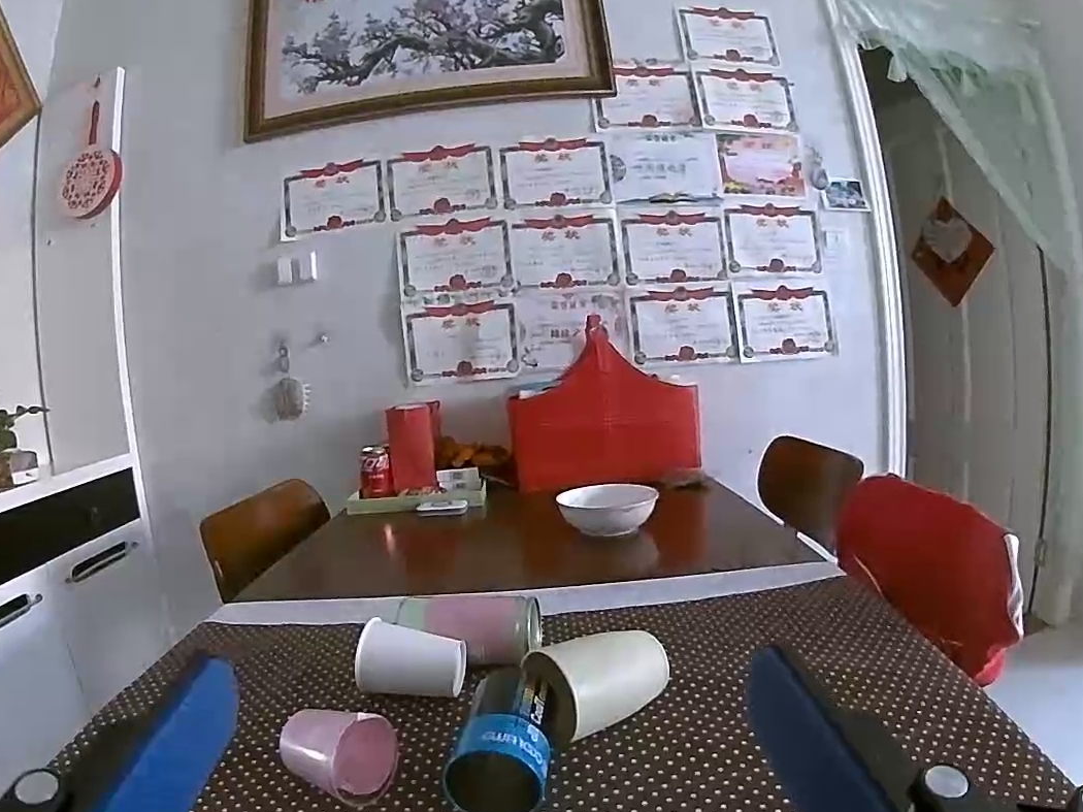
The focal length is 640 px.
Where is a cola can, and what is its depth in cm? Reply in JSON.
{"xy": [375, 471], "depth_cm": 143.4}
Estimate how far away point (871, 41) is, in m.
1.288
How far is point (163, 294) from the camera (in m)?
1.587
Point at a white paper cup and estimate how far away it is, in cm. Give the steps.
Position in the image: (409, 657)
Edges: (355, 655), (466, 661)
Span in the image = sqrt((466 - 355)^2 + (661 - 655)^2) = 111 px
Actual span: about 10.1 cm
Distance = focal length * actual span / span in the image = 640 * 10.1 / 111 = 58.2 cm
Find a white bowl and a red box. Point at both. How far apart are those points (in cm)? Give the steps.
White bowl: at (608, 510), depth: about 99.7 cm
Red box: at (604, 433), depth: about 136.7 cm
Gap across the image: about 15.6 cm
Depth gap = 136.7 - 99.7 = 37.0 cm
Straight-line distance = sqrt(gap across the image^2 + depth gap^2) = sqrt(15.6^2 + 37.0^2) = 40.2 cm
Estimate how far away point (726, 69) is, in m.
1.381
